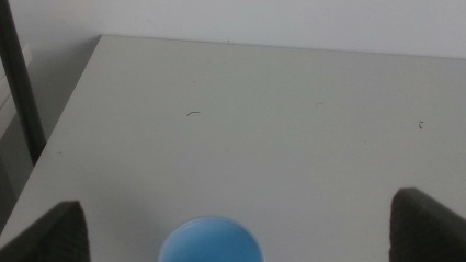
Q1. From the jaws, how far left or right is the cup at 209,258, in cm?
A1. My estimate is 1.8 cm left.

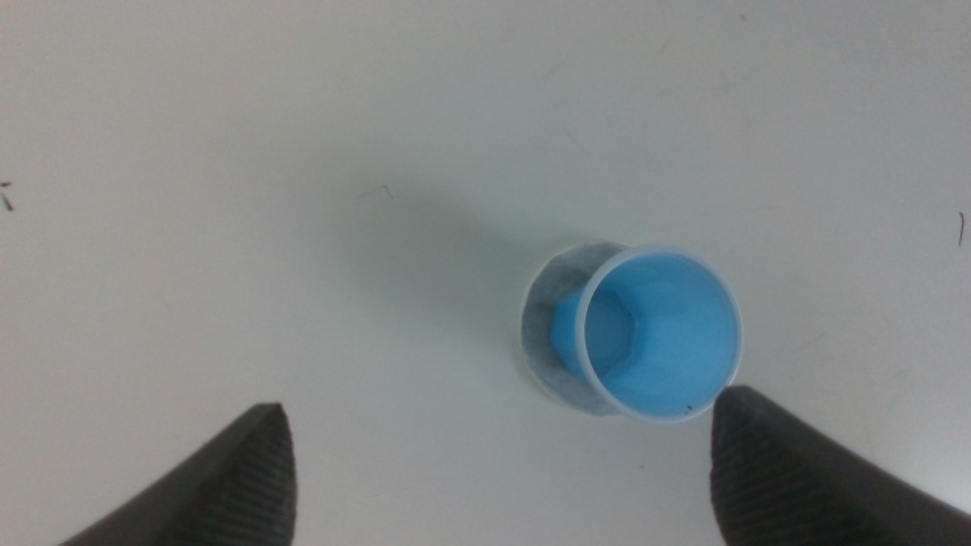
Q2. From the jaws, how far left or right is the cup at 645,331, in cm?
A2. My estimate is 7.9 cm right.

